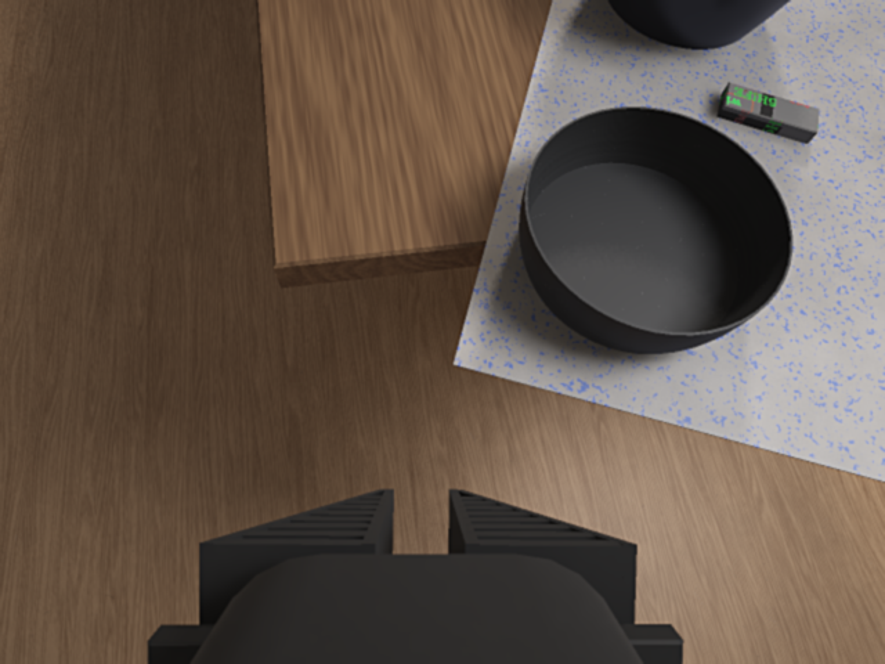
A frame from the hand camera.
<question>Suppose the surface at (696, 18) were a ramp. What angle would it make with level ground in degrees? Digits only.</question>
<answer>72</answer>
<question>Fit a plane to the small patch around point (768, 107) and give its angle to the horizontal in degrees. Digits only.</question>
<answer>0</answer>
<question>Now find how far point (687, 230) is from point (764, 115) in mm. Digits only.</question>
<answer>108</answer>
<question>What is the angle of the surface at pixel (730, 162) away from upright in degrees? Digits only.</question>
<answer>3</answer>
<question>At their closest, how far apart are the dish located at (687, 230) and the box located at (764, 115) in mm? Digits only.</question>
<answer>63</answer>
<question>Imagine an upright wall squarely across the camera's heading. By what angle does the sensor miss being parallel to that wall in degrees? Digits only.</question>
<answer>66</answer>
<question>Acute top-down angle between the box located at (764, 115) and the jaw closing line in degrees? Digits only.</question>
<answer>18</answer>
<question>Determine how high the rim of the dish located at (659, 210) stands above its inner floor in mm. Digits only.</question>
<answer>42</answer>
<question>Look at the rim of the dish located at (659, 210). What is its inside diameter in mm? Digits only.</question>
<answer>144</answer>
